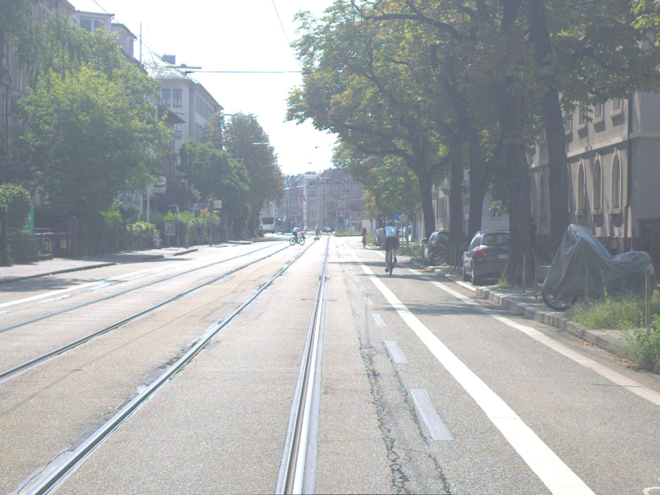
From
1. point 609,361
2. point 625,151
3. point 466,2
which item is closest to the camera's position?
point 609,361

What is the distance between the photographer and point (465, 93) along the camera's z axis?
148ft

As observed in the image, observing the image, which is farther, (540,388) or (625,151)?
(625,151)

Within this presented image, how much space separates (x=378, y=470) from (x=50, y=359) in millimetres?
7844

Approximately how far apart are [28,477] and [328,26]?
42869 mm

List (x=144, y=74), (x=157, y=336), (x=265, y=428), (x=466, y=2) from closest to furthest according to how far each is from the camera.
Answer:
(x=265, y=428)
(x=157, y=336)
(x=466, y=2)
(x=144, y=74)

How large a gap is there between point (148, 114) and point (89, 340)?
166 ft

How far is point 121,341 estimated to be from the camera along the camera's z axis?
61.0ft

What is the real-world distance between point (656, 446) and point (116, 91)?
188ft

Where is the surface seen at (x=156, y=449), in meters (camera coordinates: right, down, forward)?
(-1.20, 1.39, 9.84)

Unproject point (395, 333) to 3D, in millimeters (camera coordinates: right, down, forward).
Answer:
(958, 1248, 20659)

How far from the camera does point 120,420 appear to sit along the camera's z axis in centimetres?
1123

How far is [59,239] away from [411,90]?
1955cm

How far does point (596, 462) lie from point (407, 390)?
4.07 meters

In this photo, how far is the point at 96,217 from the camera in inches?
2588

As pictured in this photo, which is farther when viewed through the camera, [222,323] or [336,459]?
[222,323]

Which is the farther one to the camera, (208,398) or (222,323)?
(222,323)

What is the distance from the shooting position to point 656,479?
897 centimetres

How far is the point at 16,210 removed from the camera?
4951 cm

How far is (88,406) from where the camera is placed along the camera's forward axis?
39.4ft

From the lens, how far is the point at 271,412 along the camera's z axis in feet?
38.0

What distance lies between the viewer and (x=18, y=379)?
46.0 ft

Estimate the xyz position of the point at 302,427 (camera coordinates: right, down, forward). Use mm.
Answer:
(-210, 1370, 10800)
